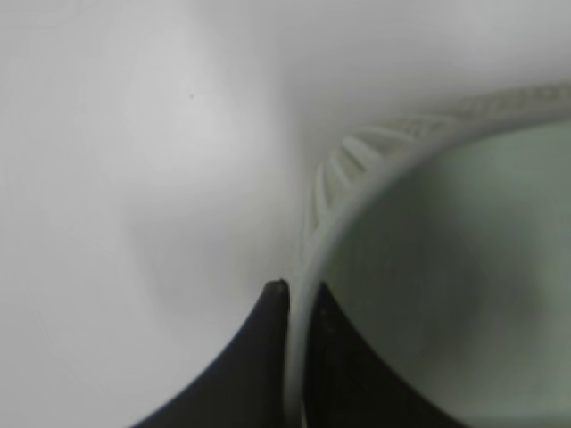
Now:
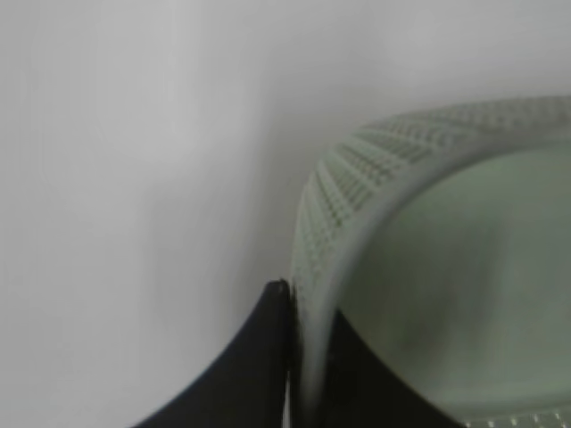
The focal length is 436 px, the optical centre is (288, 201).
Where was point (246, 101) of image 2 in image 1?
[91, 253]
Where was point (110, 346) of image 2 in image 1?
out of view
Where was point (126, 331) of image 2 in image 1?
out of view
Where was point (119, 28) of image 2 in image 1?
out of view
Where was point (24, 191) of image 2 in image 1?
out of view
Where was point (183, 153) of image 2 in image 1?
[48, 322]
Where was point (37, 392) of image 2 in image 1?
out of view
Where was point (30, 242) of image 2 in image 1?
out of view
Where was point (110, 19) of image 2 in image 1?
out of view
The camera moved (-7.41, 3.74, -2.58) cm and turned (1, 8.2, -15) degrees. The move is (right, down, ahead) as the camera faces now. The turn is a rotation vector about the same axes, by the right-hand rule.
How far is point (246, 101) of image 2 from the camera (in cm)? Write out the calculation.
In image 1: (91, 253)
Lens distortion: small
With the camera's turn undone = (91, 253) rotated by (-1, -8.2, 15) degrees = (2, 199)
Parallax in x = 2 − 246 = -244 px
Pixels from centre = 2 − 288 = -286 px
Depth = (focal length × move right − pixels from centre × move ahead) / parallax = (436 × (-7.41) − (-286) × (-2.58)) / (-244) = (-3230.76 − 737.88) / (-244) = -3968.64 / (-244) = 16.3 cm
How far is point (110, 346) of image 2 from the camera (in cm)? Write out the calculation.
In image 1: out of view, so can't triangulate
Depth by eye ≈ 18.7 cm
